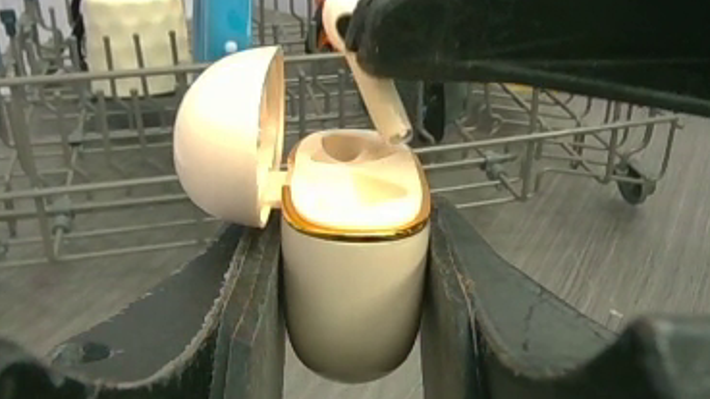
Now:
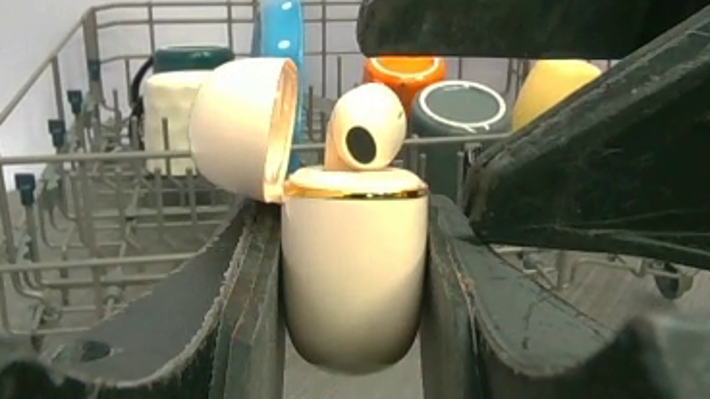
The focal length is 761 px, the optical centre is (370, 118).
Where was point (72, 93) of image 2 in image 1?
[5, 13]
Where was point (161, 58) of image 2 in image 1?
out of view
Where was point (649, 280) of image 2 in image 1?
[612, 186]
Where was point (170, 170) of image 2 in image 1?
[116, 91]
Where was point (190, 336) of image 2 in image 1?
on the gripper
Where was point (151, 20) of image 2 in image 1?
out of view
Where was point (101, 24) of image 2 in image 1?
out of view
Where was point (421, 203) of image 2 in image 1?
moved
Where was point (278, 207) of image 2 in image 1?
on the gripper
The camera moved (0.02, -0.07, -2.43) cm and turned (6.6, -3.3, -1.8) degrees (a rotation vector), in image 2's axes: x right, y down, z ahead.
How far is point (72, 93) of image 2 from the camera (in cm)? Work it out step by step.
Match in image 1: (5, 13)
Lens distortion: small
With the camera's turn undone = (5, 13) rotated by (-6.6, 3.3, 1.8) degrees = (63, 93)
Parallax in x = 63 - 72 = -9 px, too small to triangulate
Depth by eye ≈ 69.8 cm
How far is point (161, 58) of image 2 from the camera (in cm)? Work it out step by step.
Match in image 1: out of view, so can't triangulate
Depth by eye ≈ 75.4 cm
